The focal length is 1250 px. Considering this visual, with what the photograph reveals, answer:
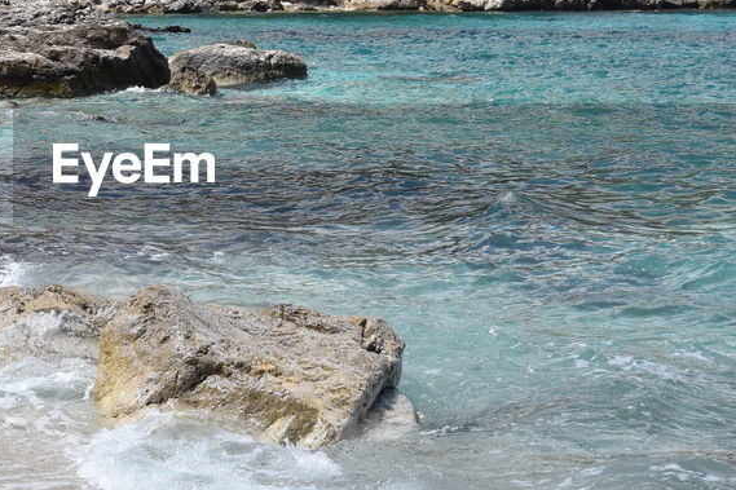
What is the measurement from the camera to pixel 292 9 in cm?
5853

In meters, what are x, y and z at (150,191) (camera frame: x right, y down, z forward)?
(-2.67, -0.65, 15.17)

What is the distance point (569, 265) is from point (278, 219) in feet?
11.3

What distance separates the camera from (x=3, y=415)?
7434 mm

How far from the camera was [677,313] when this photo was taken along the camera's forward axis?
33.2 feet

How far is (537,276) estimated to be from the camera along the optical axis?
36.8 ft

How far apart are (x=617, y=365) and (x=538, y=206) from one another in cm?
560

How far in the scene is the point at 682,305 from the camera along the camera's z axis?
33.9 feet

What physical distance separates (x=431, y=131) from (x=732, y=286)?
10450mm

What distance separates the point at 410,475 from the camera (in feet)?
21.5

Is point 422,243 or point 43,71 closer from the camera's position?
point 422,243

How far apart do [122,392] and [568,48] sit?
3281cm

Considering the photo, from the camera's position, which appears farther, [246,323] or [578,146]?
[578,146]

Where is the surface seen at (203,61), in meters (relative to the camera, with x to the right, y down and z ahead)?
(-3.59, -4.02, 26.96)

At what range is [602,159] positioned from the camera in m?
17.9

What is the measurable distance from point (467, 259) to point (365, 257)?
0.96 metres

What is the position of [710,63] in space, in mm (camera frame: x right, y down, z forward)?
(9035, -4821, 33716)

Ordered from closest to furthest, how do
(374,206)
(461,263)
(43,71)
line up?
(461,263) < (374,206) < (43,71)

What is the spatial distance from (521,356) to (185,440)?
293 centimetres

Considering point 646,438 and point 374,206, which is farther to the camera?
point 374,206

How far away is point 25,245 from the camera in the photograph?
476 inches

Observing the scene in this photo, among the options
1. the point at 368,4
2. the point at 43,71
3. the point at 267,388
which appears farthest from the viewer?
the point at 368,4

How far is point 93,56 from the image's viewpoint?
25817mm
